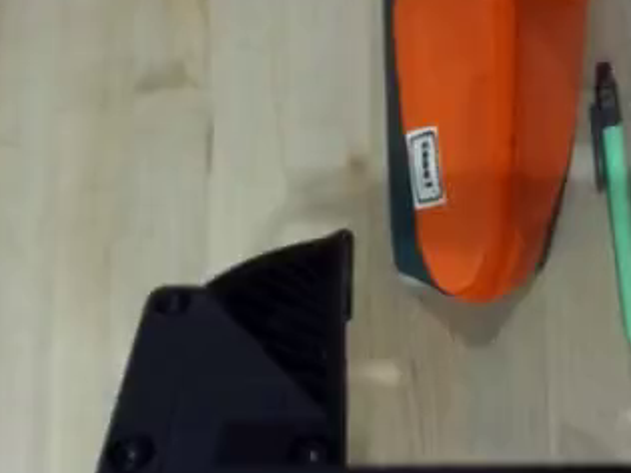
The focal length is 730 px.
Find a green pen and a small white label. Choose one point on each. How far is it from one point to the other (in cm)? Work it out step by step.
Green pen: at (605, 109), depth ≈ 37.1 cm
Small white label: at (423, 139), depth ≈ 34.7 cm
Gap in the image plane ≈ 9.7 cm
Depth gap = 37.1 - 34.7 = 2.4 cm
Straight-line distance = √(gap in the image plane² + depth gap²) = √(9.7² + 2.4²) = 10.0 cm
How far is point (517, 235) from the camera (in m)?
0.329
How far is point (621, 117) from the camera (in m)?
0.377
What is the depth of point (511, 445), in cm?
37.0
